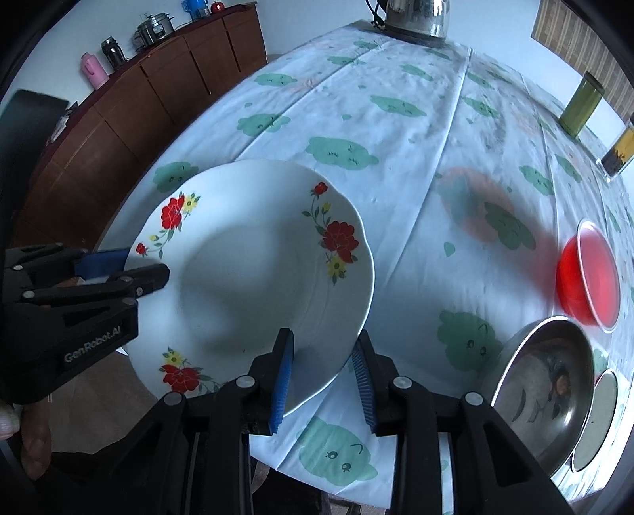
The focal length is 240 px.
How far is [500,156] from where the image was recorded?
0.212 metres

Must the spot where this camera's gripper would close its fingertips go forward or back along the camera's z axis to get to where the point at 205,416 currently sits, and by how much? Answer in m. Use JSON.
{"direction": "back", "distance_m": 0.069}

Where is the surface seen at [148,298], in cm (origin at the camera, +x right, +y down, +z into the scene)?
(-12.4, 1.9, 14.4)

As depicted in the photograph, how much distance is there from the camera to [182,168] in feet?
0.750

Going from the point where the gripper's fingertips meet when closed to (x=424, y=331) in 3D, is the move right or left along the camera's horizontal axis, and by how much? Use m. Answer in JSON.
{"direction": "right", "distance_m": 0.075}

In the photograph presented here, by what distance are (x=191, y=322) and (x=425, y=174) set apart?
9.33 inches

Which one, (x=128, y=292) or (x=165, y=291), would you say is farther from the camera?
(x=165, y=291)

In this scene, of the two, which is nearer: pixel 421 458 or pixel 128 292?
pixel 421 458

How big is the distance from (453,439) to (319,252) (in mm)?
123

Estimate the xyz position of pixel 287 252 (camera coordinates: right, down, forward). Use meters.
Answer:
(-0.022, -0.014, 0.162)

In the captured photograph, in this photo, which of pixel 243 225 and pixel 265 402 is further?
pixel 243 225

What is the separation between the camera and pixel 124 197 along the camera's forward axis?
1303 millimetres

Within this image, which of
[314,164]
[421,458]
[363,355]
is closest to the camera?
[421,458]

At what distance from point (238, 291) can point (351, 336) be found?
3.40 inches

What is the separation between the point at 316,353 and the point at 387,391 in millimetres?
54

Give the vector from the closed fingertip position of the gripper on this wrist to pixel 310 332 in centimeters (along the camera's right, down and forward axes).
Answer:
(-0.6, -0.3, 0.3)

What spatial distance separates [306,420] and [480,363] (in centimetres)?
13.7

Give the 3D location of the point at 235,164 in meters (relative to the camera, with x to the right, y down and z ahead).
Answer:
(-0.063, -0.081, 0.162)

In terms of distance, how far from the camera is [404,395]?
0.067 metres

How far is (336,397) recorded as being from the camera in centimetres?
15.2

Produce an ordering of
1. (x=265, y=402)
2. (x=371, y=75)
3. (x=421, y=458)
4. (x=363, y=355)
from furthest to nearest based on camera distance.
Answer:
(x=371, y=75)
(x=363, y=355)
(x=265, y=402)
(x=421, y=458)

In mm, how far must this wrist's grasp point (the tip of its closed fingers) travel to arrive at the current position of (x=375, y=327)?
52

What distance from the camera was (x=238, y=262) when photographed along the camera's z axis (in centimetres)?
16.4

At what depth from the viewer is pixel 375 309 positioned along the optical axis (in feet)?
0.554

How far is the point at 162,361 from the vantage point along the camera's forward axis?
12.9 centimetres

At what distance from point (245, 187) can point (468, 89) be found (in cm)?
40.6

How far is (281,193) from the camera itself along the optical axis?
0.528 ft
